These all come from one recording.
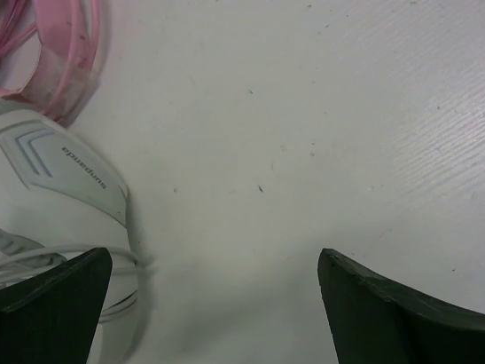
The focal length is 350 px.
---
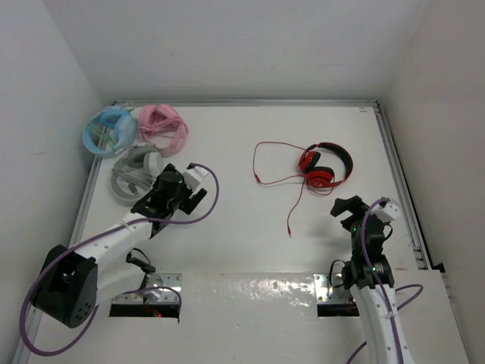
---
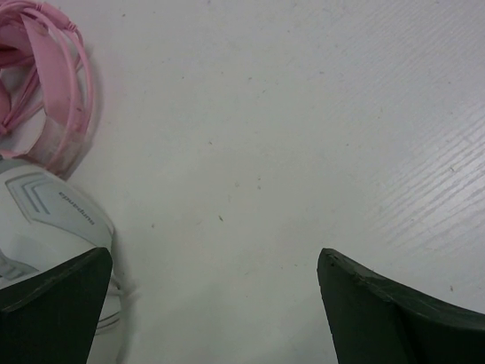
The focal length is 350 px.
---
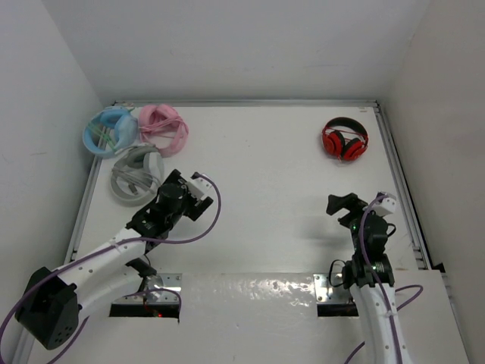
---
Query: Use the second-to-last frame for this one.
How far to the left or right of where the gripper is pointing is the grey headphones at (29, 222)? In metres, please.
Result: left: 0.135
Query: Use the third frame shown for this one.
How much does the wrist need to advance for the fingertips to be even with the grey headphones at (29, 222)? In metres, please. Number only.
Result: 0.071
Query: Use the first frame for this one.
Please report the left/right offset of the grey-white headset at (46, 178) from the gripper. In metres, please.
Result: left: 0.101
